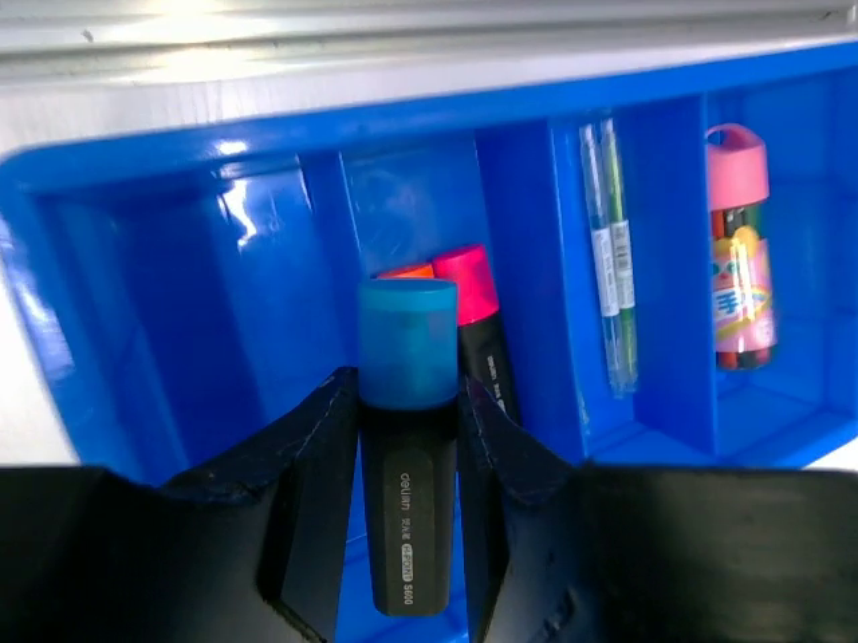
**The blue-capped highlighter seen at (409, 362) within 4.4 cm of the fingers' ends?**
yep

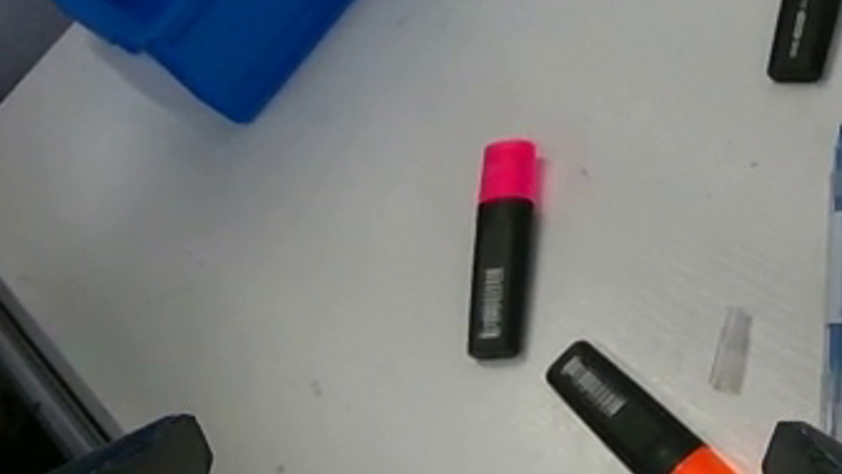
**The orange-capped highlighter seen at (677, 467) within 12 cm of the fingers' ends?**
nope

